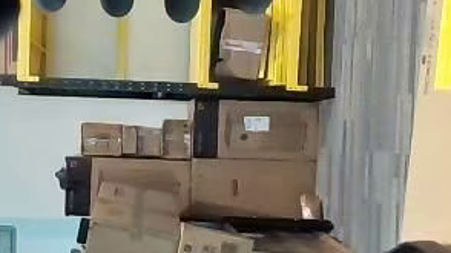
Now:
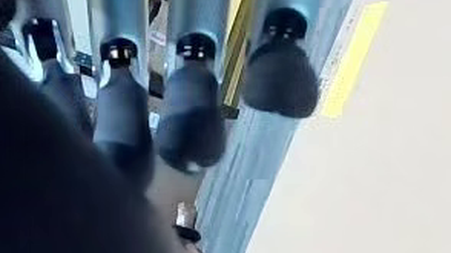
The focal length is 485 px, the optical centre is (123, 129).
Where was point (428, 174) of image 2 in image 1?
out of view
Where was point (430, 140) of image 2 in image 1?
out of view
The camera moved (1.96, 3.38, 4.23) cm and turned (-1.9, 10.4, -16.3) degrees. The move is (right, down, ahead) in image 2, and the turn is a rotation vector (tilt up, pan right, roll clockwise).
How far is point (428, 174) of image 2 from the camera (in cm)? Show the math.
In image 1: out of view, so can't triangulate
Estimated depth ≈ 31.9 cm
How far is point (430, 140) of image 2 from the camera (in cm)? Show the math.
In image 1: out of view, so can't triangulate
Estimated depth ≈ 33.0 cm
